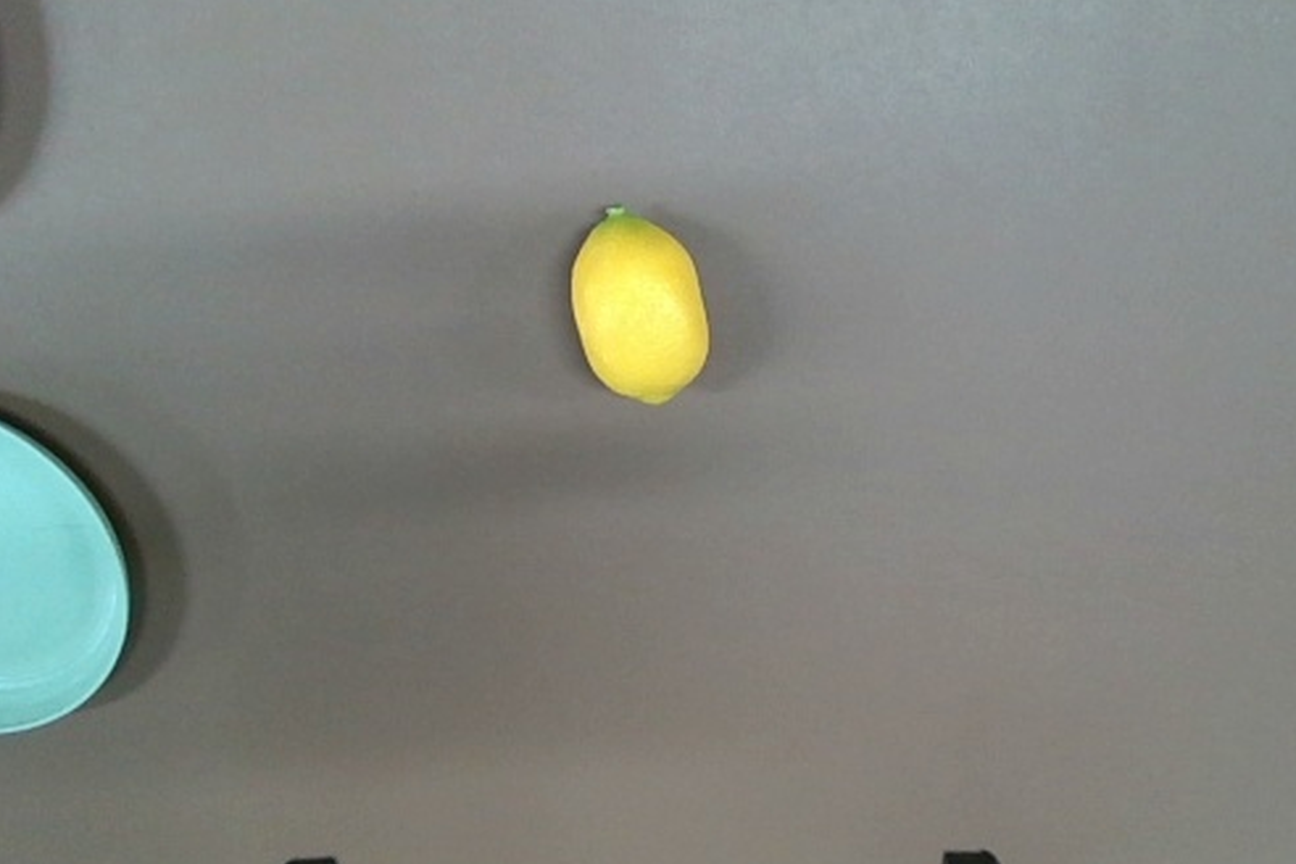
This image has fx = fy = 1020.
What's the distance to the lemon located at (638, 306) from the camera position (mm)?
450 mm

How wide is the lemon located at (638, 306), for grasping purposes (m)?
0.058 m

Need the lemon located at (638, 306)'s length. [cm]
9.2 cm

